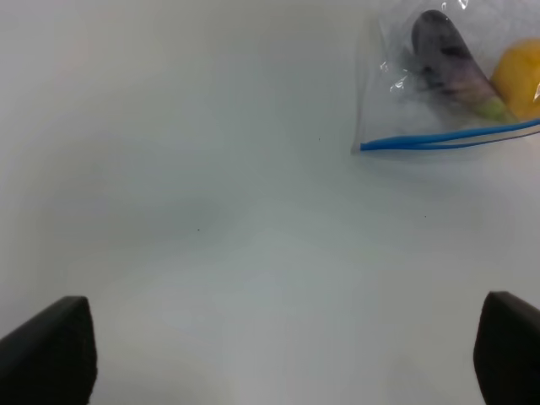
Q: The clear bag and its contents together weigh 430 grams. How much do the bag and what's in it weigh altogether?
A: Together they weigh 430 grams.
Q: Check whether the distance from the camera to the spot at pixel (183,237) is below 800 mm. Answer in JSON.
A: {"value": true}
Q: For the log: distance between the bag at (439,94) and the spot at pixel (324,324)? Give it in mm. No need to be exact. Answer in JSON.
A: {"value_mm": 275}
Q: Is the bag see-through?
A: Yes, the bag is see-through.
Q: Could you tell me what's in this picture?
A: A clear plastic bag with a blue zipper edge, holding a dark purple item and a yellow one, lies on a pale surface, with two dark gripper tips at the lower corners.
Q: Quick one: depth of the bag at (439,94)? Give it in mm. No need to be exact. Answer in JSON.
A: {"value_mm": 524}
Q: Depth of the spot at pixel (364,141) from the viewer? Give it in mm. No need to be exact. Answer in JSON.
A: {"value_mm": 498}
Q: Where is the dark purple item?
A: Inside the clear bag, next to the yellow item.
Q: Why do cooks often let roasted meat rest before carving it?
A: Resting helps the meat hold on to its juices when it is cut.
